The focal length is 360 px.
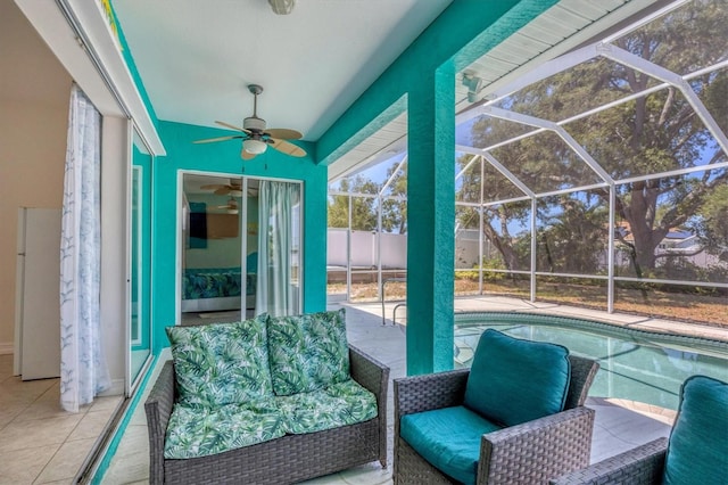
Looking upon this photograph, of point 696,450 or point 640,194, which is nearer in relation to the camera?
point 696,450

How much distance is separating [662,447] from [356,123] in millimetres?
3440

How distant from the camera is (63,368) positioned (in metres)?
2.57

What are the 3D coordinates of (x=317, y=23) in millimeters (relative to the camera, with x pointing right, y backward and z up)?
(-328, -2543, 1560)

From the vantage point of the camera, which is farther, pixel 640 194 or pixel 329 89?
pixel 640 194

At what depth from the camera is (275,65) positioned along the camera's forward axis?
124 inches

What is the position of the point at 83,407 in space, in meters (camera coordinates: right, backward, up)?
(-2.13, -2.71, -1.25)

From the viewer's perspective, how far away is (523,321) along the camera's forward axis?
7.35 metres

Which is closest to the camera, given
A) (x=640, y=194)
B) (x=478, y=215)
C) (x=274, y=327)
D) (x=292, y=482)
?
(x=292, y=482)

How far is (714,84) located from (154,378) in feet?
22.5

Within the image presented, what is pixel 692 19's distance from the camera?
3395mm

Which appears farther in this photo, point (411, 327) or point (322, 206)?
point (322, 206)

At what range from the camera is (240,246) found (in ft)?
16.6

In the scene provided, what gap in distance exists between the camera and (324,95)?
374 centimetres

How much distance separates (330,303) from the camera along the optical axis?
830cm

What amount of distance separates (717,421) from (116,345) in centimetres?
364

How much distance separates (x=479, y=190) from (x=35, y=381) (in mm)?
8804

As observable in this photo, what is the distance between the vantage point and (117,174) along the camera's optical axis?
300 centimetres

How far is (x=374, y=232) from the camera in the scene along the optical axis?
28.3ft

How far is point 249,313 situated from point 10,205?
291 centimetres

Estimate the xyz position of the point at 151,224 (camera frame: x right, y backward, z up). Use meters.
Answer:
(-2.61, -4.39, 0.22)

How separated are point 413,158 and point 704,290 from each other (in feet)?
19.5

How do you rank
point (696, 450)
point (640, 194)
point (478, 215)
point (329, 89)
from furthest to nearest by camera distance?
point (478, 215), point (640, 194), point (329, 89), point (696, 450)
